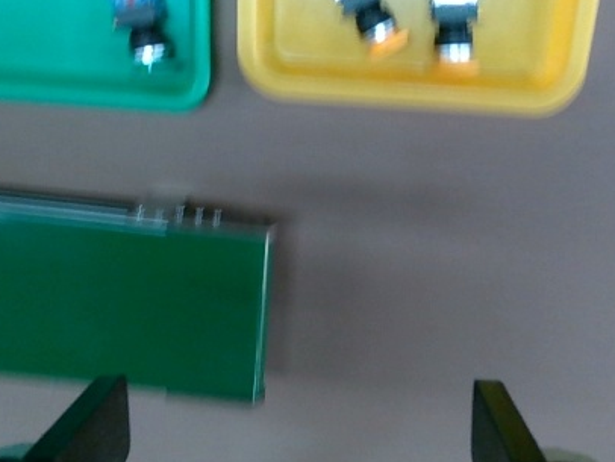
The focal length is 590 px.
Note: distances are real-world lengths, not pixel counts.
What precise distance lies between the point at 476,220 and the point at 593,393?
0.701 feet

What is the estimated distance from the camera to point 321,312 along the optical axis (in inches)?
21.53

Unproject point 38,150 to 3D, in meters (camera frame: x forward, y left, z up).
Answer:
(0.513, 0.231, 0.070)

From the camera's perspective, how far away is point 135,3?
0.432 m

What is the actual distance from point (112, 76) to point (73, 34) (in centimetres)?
4.5

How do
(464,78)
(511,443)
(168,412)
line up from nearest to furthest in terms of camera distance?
(511,443)
(464,78)
(168,412)

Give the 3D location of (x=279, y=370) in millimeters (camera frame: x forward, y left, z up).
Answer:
(575, 26, -132)

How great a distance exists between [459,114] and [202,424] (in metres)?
0.393

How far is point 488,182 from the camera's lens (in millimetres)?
486

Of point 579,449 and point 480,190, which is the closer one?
point 480,190

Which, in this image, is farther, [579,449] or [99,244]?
[579,449]

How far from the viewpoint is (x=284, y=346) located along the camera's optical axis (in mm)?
564

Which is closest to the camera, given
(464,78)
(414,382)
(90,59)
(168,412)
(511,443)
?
(511,443)

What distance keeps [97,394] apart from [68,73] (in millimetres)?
403

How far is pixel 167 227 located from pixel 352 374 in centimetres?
23.4

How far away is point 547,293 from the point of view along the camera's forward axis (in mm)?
519

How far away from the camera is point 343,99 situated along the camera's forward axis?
0.471 meters

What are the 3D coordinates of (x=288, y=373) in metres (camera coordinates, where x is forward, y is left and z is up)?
(0.575, 0.017, -0.135)

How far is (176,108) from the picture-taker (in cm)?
46.5

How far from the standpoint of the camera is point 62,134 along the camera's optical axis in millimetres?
505

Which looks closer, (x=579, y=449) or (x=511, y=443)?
(x=511, y=443)

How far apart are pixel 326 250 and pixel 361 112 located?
0.127 meters

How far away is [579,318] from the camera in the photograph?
0.526m
